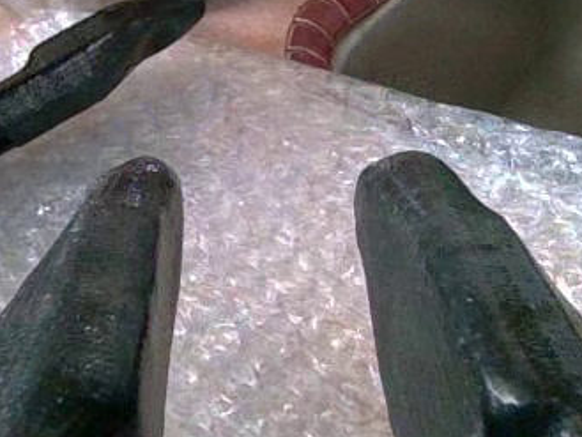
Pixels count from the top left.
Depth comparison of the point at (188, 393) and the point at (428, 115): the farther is the point at (428, 115).
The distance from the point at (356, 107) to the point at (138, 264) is 12.8 centimetres.
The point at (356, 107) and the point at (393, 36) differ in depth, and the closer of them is the point at (356, 107).
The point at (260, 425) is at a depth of 12.7 centimetres.
